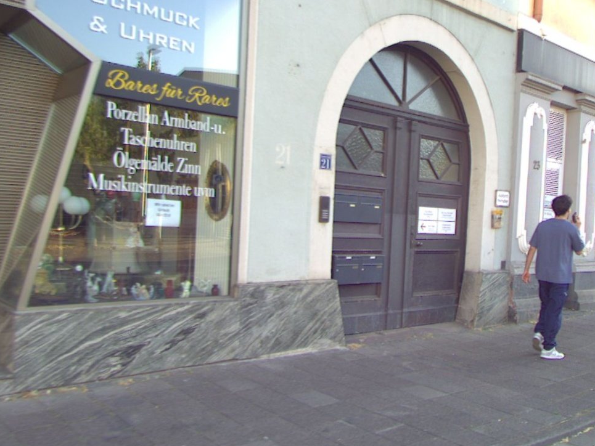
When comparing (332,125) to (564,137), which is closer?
(332,125)

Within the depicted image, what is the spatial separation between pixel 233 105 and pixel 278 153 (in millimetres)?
618

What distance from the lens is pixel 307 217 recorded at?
5.98 metres

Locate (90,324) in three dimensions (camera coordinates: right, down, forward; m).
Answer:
(-1.51, 0.72, 4.56)

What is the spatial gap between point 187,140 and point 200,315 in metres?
1.41

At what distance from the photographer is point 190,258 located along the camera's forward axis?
252 inches

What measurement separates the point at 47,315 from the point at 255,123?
7.63 feet

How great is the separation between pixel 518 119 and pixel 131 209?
18.3 feet

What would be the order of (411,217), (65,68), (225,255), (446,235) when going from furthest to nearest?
(446,235)
(411,217)
(225,255)
(65,68)

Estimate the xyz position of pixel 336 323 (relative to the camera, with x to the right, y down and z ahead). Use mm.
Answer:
(398, 979, 6165)

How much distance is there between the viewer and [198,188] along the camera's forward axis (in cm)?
513

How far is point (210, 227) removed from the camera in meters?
5.88

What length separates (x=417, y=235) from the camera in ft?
24.3

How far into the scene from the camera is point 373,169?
22.6 ft

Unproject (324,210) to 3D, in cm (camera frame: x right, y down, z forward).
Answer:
(27, -12, 608)

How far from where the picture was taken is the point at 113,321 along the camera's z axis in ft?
15.4

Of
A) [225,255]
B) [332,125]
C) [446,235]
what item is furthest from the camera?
[446,235]

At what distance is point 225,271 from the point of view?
18.7ft

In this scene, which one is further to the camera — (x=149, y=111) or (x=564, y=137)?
(x=564, y=137)

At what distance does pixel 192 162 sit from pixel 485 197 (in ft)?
14.2

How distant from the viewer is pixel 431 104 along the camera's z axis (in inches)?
338

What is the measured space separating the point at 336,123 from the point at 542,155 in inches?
138

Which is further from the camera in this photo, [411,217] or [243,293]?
[411,217]
